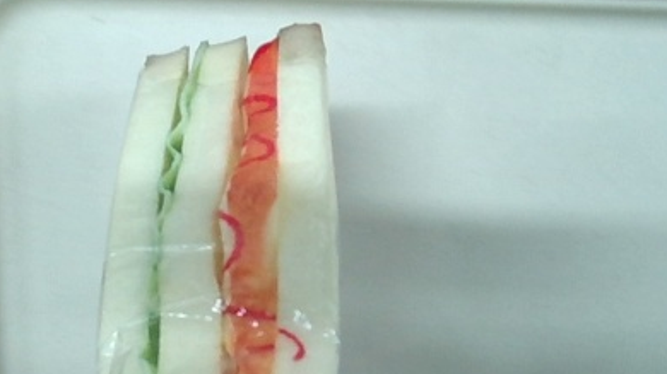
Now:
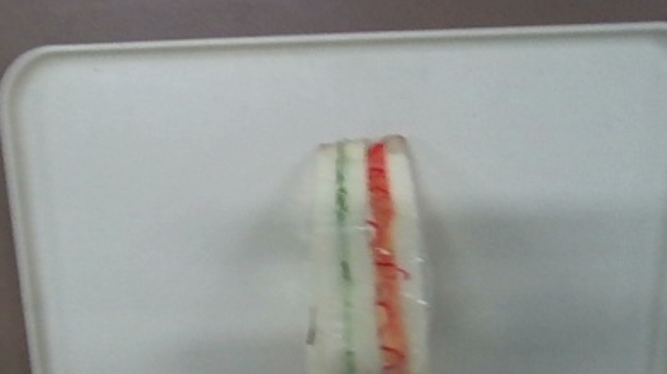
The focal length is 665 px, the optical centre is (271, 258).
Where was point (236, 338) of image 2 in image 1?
out of view
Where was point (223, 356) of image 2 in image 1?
out of view
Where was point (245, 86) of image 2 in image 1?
hidden
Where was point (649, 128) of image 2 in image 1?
out of view
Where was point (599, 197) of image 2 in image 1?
out of view
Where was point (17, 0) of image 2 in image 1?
out of view
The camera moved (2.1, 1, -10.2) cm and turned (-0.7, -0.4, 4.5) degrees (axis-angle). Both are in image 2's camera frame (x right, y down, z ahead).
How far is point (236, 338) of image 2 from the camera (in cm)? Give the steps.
Same point in image 1: out of view, so can't triangulate
Depth ≈ 39.7 cm
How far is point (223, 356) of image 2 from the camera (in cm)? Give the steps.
Same point in image 1: out of view, so can't triangulate
Depth ≈ 40.0 cm
